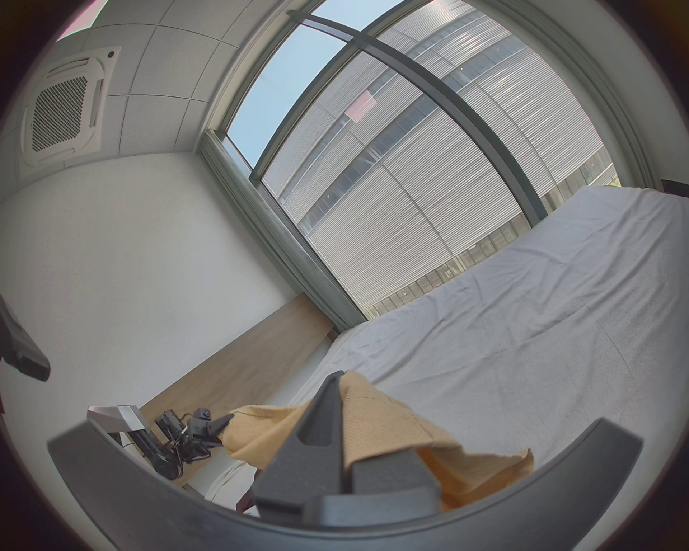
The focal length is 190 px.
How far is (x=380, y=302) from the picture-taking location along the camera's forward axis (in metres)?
1.415

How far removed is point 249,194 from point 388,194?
1.122 m

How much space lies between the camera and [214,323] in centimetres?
100.1

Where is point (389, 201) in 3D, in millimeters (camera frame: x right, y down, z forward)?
(302, -491, 1156)

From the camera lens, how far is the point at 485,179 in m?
0.848

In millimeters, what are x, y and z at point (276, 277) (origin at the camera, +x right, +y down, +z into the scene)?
(-576, 11, 1535)

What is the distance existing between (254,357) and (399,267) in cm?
111.1

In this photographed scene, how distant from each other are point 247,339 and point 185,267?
666 millimetres

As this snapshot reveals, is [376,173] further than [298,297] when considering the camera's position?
No

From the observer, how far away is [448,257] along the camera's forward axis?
109.4 cm

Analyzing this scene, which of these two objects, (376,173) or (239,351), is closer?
(239,351)

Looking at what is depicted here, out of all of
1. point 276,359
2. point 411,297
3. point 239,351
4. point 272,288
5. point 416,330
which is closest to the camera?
point 416,330

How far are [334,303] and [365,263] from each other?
38.3cm

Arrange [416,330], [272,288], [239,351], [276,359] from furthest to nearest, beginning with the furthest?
[272,288] > [276,359] > [239,351] > [416,330]

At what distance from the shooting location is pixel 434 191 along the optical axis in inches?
39.89

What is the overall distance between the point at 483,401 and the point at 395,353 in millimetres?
452

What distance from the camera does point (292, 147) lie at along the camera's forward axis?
133.0cm

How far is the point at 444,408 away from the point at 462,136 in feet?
4.303

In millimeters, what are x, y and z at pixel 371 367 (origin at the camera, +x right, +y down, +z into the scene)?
(121, 403, 771)

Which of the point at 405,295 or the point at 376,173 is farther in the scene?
the point at 405,295

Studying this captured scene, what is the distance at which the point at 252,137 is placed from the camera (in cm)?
146.9

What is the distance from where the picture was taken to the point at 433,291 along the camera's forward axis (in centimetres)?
101.5

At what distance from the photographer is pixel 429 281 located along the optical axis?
1.186 m
